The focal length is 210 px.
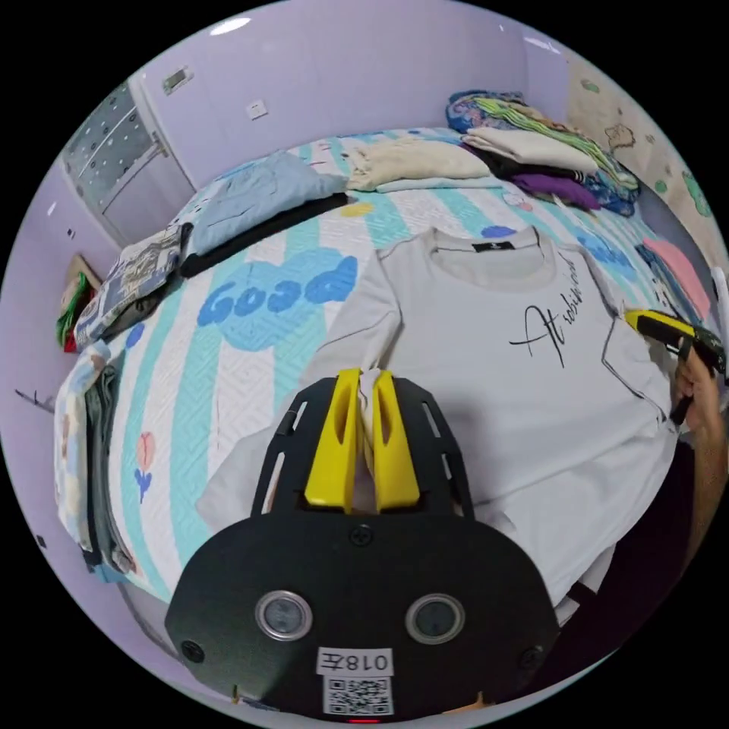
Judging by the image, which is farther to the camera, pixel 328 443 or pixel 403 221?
pixel 403 221

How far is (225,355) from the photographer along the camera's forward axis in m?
0.24

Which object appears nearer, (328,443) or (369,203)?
(328,443)

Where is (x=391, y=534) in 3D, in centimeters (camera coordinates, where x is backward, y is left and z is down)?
(-4.6, -0.6, 4.3)

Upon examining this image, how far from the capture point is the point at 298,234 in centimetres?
33.2

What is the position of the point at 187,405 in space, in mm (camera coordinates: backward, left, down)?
(-212, 227, 44)

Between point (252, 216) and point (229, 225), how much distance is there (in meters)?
0.05

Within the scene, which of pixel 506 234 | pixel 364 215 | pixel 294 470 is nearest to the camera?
pixel 294 470

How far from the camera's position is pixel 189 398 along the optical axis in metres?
0.22

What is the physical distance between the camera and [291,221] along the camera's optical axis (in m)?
0.34

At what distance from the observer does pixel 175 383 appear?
0.749ft

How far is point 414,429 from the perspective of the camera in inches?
3.34

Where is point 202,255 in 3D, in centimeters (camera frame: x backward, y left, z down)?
(-32.3, 34.0, -23.7)

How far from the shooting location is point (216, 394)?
21.5 centimetres

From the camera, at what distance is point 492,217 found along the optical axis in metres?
0.29

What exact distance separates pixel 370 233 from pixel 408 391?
29.8 centimetres

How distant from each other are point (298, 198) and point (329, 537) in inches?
18.86

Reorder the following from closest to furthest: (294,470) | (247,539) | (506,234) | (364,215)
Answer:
(247,539) < (294,470) < (506,234) < (364,215)

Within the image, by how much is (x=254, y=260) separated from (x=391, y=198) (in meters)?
0.29

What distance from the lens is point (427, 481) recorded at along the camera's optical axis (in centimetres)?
6.6

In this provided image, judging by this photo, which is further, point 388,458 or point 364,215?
point 364,215
